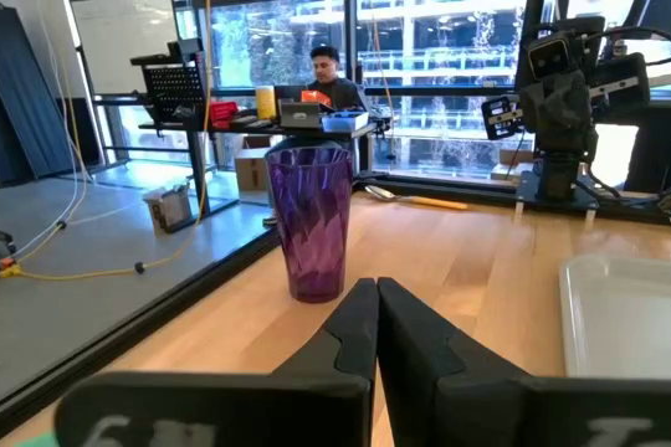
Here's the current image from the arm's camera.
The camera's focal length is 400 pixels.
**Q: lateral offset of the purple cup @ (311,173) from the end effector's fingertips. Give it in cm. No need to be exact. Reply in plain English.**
The left/right displacement of the purple cup @ (311,173) relative to the tool tip is 3 cm left.

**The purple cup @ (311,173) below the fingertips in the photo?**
No.

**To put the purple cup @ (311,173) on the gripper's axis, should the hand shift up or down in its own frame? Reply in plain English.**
In the gripper's own frame, the vertical direction toward the purple cup @ (311,173) is down.

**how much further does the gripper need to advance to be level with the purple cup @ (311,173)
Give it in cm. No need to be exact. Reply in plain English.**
Along the tool axis, the purple cup @ (311,173) sits beyond the tool tip by 28 cm.

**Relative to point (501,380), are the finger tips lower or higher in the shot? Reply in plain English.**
In the shot, the finger tips appear higher than point (501,380).

